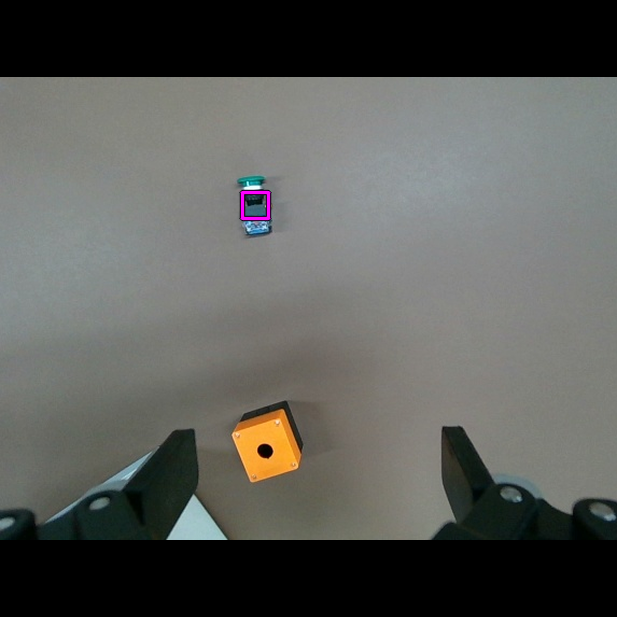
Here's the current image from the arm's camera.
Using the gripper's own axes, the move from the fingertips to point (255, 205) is 11cm left, 12cm up and 42cm forward.
